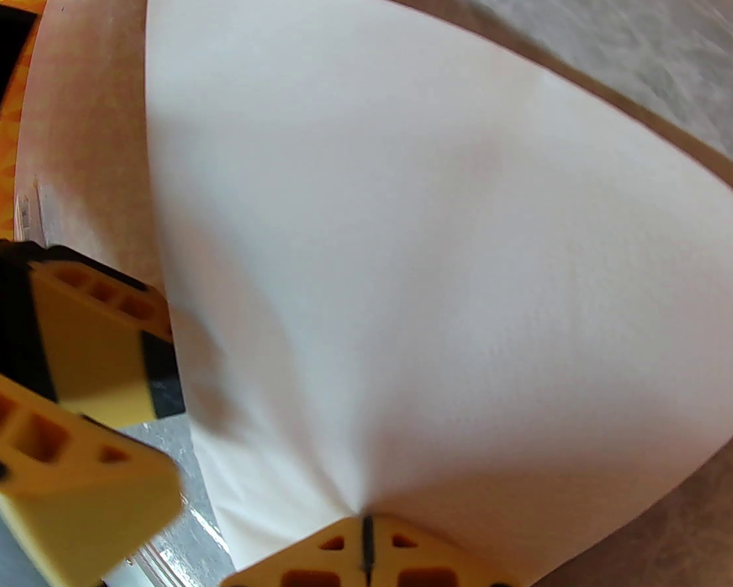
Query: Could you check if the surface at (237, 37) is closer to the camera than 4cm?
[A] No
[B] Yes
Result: A
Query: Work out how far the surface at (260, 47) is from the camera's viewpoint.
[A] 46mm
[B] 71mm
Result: B
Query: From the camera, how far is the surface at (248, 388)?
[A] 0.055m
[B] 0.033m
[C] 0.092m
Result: C
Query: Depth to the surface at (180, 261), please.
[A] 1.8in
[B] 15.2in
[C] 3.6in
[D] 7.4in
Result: C
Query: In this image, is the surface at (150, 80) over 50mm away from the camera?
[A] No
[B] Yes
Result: B
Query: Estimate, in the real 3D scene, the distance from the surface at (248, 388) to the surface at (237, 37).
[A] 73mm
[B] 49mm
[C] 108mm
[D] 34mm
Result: A
